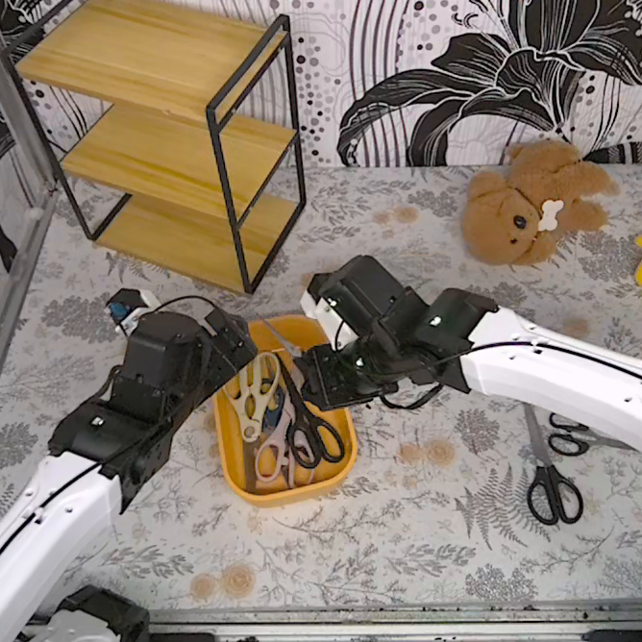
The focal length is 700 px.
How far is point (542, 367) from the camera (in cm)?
54.6
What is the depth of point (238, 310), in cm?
106.4
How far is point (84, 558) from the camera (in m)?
0.834
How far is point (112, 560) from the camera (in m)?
0.834
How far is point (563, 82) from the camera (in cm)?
114.7
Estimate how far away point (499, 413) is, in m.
0.946
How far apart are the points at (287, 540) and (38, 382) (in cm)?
41.9
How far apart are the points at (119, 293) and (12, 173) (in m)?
0.561
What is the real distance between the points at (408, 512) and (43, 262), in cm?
68.3
